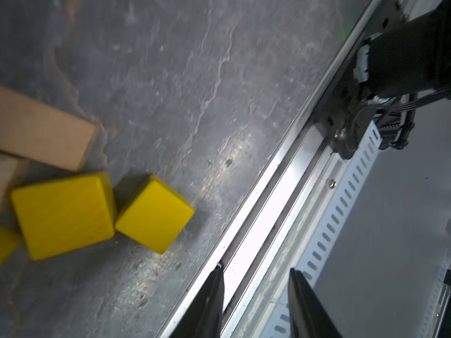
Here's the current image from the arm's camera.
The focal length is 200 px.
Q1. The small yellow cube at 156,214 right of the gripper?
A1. no

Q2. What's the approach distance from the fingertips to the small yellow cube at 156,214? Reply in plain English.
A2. In the gripper's forward direction, the gap from the tips to the small yellow cube at 156,214 measures 2.2 centimeters.

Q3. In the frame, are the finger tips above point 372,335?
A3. Yes.

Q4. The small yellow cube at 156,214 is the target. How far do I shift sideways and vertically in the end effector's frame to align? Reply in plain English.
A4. To center the small yellow cube at 156,214 on the tool axis, the gripper moves 5.2 centimeters to the left and 2.1 centimeters up.

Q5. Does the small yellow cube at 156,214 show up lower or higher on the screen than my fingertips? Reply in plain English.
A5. The small yellow cube at 156,214 is higher in the picture.

